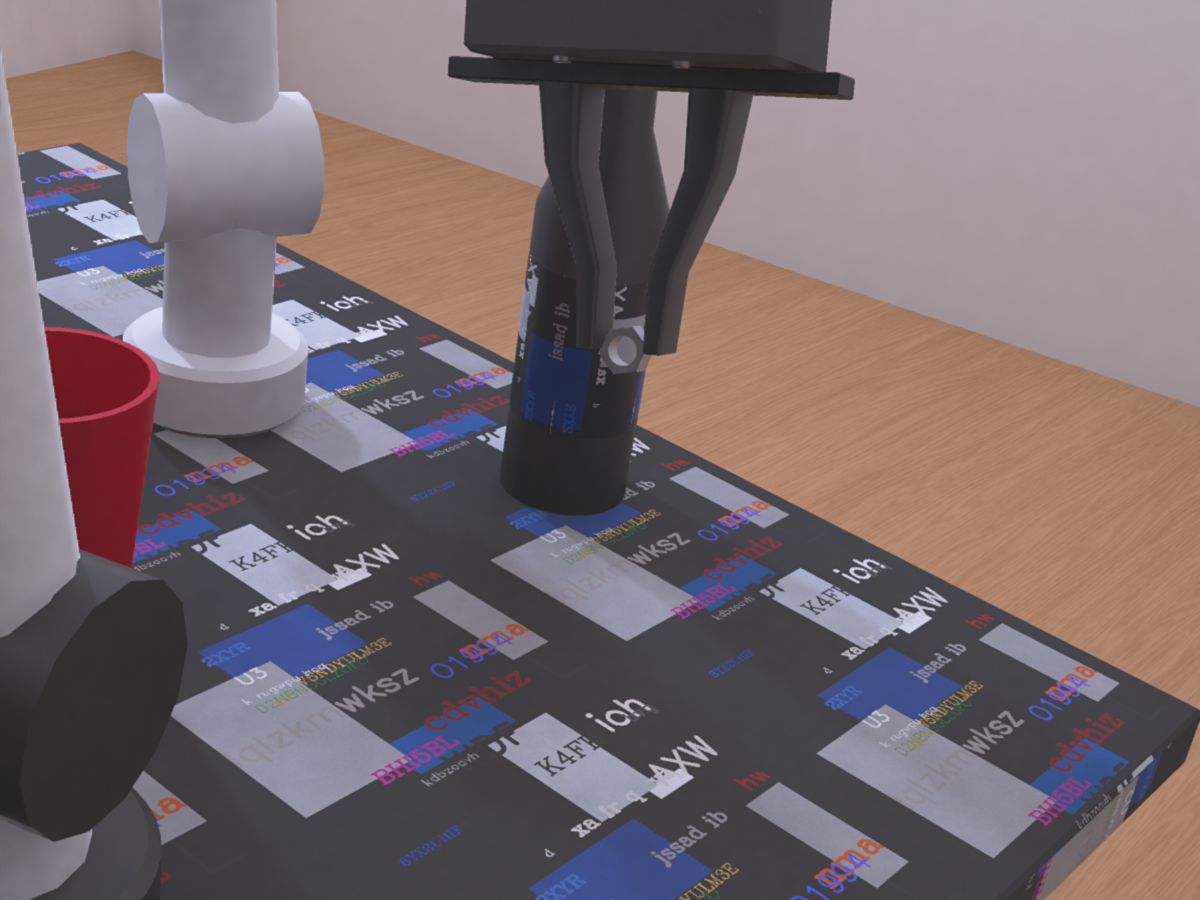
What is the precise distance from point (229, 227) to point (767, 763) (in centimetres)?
34.1

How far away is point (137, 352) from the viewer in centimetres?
64.6

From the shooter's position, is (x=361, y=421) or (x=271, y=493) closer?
(x=271, y=493)

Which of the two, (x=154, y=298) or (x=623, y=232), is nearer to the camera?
(x=623, y=232)

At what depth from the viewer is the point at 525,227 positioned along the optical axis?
3.749 m

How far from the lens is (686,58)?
0.460 meters

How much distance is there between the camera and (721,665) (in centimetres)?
72.3

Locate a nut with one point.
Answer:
(611, 350)

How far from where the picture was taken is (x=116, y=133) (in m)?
3.905

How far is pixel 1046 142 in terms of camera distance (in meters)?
3.379

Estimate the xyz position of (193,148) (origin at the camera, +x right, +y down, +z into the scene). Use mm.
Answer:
(-177, -131, 771)

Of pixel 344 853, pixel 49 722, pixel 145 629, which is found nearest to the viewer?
pixel 49 722

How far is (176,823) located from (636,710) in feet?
0.601

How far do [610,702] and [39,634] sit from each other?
0.282 meters

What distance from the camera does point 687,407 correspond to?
10.117 ft

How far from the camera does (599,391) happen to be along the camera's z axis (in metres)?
0.786

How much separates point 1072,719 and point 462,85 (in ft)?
11.303

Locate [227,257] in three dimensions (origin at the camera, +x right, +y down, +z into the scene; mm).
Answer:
(-169, -87, 805)
